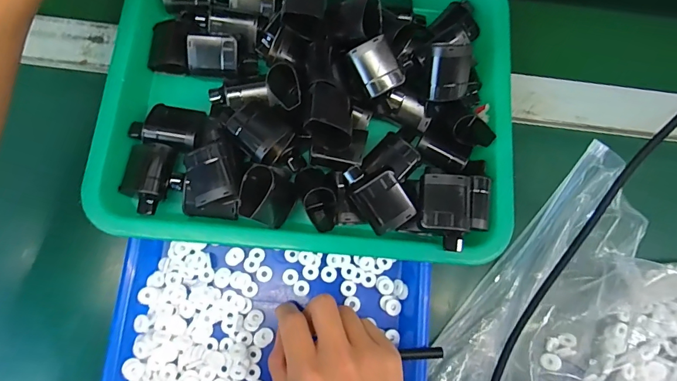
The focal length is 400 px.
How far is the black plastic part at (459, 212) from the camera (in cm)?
30.3
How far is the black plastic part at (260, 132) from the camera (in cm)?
30.8
